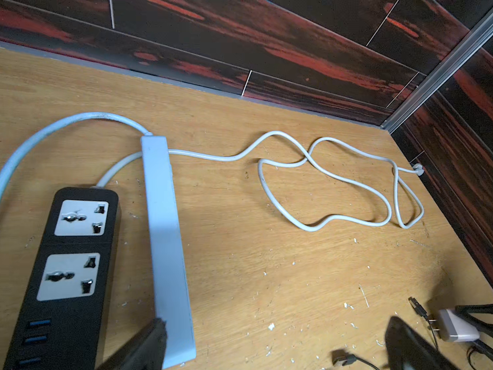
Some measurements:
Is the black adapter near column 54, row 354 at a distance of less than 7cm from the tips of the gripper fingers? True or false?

false

